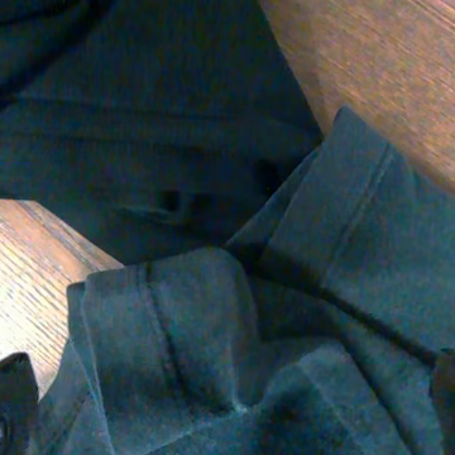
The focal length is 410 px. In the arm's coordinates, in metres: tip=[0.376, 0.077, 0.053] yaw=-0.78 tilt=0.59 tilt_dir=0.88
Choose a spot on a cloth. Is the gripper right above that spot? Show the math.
Cloth: at (252, 348)
Going straight down, the gripper lands at: (238, 355)
Offset right in the picture ≈ 0.004 m
Offset up in the picture ≈ 0.001 m
Picture right, in the arm's axes = (cos(yaw), sin(yaw)) = (cos(-0.78), sin(-0.78)) = (0.711, -0.703)
Picture up, in the arm's axes = (-sin(yaw), cos(yaw)) = (0.703, 0.711)
Move = offset right × picture right + offset up × picture up = 0.004 × (0.711, -0.703) + 0.001 × (0.703, 0.711) = (0.004, -0.002) m
Target = tip + move = (0.376, 0.077) + (0.004, -0.002) = (0.380, 0.075) m
Length of the move = √(0.004² + (-0.002)²) = 0.004 m
Lined up (within 0.02 m)? 0.004 < 0.02, so yes
